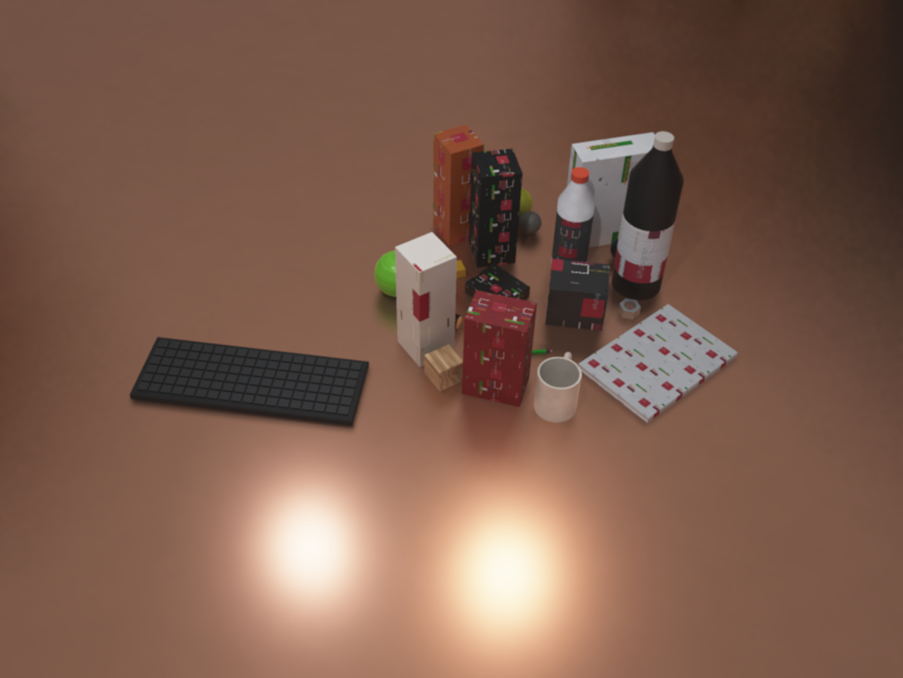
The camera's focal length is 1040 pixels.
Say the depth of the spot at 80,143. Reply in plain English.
It's about 2.13 m away.
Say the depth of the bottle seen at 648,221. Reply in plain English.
It's about 1.71 m away.
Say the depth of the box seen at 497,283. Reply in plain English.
It's about 1.82 m away.
